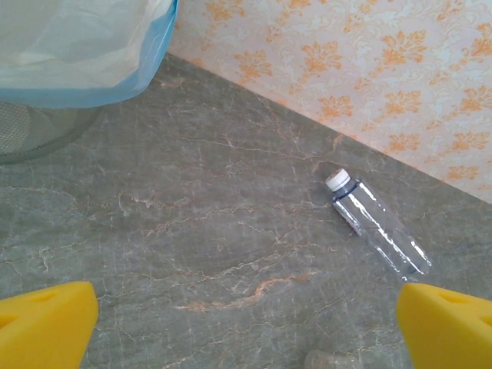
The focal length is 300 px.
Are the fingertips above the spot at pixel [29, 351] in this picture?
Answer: yes
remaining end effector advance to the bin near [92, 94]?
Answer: 13.1 cm
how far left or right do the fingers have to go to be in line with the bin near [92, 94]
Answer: left by 10.0 cm
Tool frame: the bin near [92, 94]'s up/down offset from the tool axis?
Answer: up by 4.0 cm
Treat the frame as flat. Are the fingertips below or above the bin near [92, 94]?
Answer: below
